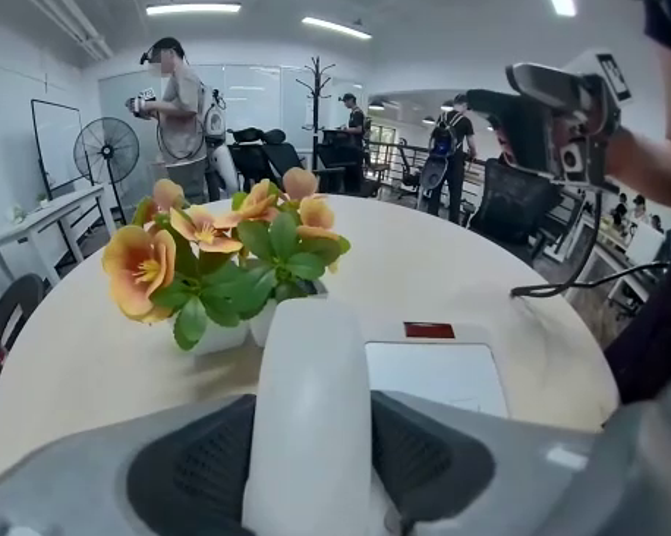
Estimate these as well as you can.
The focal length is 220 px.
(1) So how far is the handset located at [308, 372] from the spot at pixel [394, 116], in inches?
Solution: That's roughly 238.6 in.
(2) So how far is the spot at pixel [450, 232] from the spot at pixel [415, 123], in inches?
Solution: That's roughly 206.3 in.
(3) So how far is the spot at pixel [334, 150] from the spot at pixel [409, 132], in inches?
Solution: That's roughly 147.8 in.
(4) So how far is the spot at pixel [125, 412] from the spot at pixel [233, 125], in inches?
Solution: That's roughly 188.7 in.
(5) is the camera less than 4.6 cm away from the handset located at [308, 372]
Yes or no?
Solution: No.
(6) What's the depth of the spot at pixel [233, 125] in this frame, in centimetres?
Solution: Estimated at 357.8 cm.
